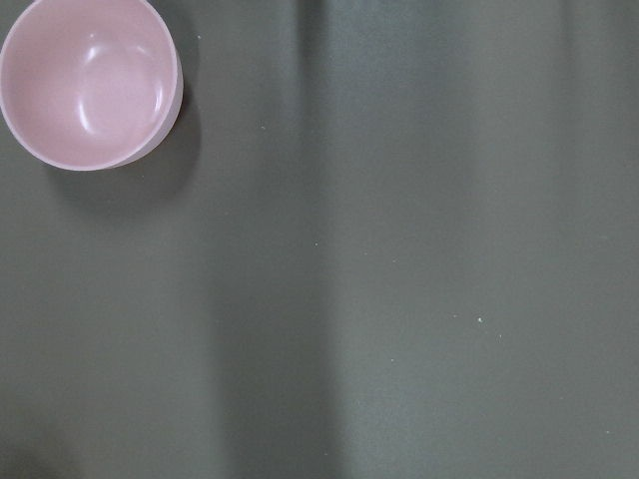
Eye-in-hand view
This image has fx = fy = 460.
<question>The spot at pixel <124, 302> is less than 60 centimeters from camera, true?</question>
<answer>yes</answer>
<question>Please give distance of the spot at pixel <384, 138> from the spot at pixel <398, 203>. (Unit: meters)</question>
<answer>0.052 meters</answer>
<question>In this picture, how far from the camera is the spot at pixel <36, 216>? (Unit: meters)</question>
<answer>0.385 meters</answer>
